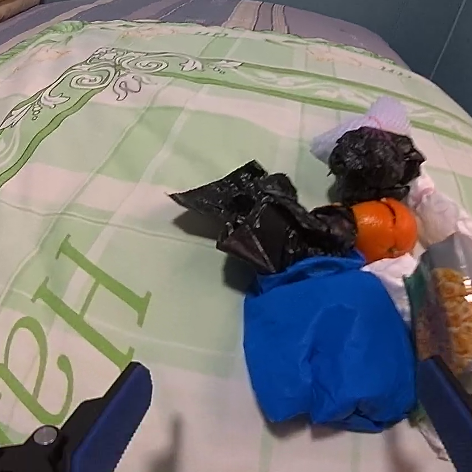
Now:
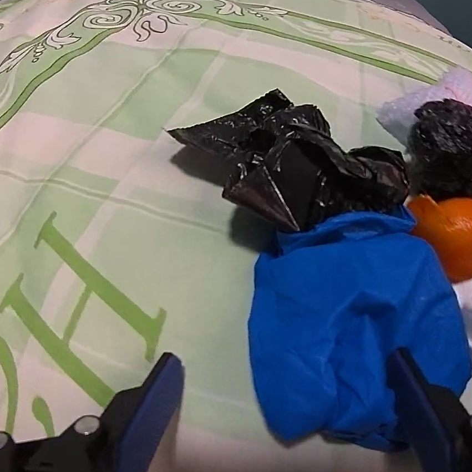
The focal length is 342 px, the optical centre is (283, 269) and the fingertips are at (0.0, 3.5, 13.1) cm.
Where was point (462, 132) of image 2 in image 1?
[366, 151]
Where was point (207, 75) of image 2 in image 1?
[175, 127]
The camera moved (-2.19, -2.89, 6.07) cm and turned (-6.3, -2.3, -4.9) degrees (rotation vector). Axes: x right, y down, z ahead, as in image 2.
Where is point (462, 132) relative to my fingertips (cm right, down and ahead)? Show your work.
Match in image 1: (366, 151)
Lens distortion: too large to triangulate
Estimated depth ~ 16.6 cm
Right of the camera ~ 10.3 cm
Down from the camera ~ -7.9 cm
Offset = (right, down, depth) - fingertips = (10.3, -7.9, 16.6) - (0.0, 3.5, 13.1) = (10.3, -11.4, 3.5) cm
Would closing now pinch that exact spot? no
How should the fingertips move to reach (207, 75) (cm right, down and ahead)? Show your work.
Match in image 1: (175, 127)
Lens distortion: too large to triangulate
Estimated depth ~ 22.7 cm
Right of the camera ~ -5.9 cm
Down from the camera ~ -14.9 cm
Offset = (right, down, depth) - fingertips = (-5.9, -14.9, 22.7) - (0.0, 3.5, 13.1) = (-5.9, -18.4, 9.6) cm
Would closing now pinch that exact spot? no
